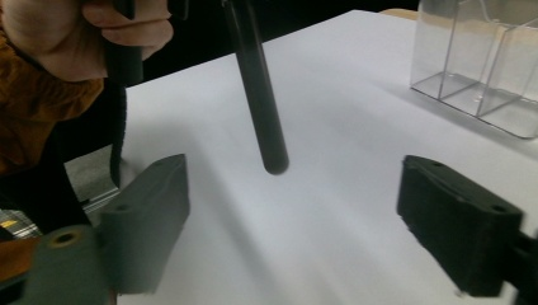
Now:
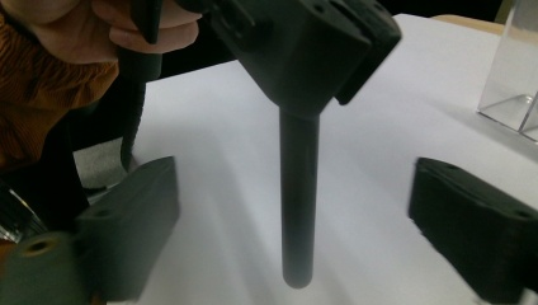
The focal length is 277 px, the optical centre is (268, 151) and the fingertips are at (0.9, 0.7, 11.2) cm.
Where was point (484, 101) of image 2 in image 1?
[414, 78]
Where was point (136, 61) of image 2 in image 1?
[122, 63]
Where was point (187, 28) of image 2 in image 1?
[162, 23]
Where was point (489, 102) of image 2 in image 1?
[418, 78]
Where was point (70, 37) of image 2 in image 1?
[67, 56]
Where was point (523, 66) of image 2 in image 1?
[437, 47]
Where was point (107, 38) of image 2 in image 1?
[97, 46]
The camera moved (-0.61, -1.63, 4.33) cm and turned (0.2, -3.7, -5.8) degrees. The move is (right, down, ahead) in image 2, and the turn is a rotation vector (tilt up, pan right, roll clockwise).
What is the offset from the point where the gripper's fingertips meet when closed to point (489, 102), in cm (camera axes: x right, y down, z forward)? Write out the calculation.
In image 1: (418, 78)
Lens distortion: small
With the camera's turn undone = (418, 78) rotated by (-0.2, 3.7, 5.8) degrees = (449, 93)
Disparity in x = 449 − 489 = -40 px
Pixels from centre = 449 − 268 = 181 px
Depth = (focal length × move right − pixels from centre × move ahead) / disparity = (277 × (-0.61) − 181 × 4.33) / (-40) = (-168.97 − 783.73) / (-40) = -952.7 / (-40) = 23.8 cm
Right of the camera ≈ 19.2 cm
Down from the camera ≈ -4.3 cm
From the fingertips = (right, down, depth) − fingertips = (19.2, -4.3, 23.8) − (0.9, 0.7, 11.2) = (18.3, -5.0, 12.6) cm
Would the fingertips close on that exact spot? no
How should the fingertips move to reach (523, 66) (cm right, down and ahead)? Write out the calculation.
In image 1: (437, 47)
Lens distortion: small
With the camera's turn undone = (437, 47) rotated by (-0.2, 3.7, 5.8) degrees = (473, 63)
Disparity in x = 473 − 523 = -50 px
Pixels from centre = 473 − 268 = 205 px
Depth = (focal length × move right − pixels from centre × move ahead) / disparity = (277 × (-0.61) − 205 × 4.33) / (-50) = (-168.97 − 887.65) / (-50) = -1056.62 / (-50) = 21.1 cm
Right of the camera ≈ 19.6 cm
Down from the camera ≈ -6.6 cm
From the fingertips = (right, down, depth) − fingertips = (19.6, -6.6, 21.1) − (0.9, 0.7, 11.2) = (18.7, -7.3, 9.9) cm
Would the fingertips close on that exact spot? no
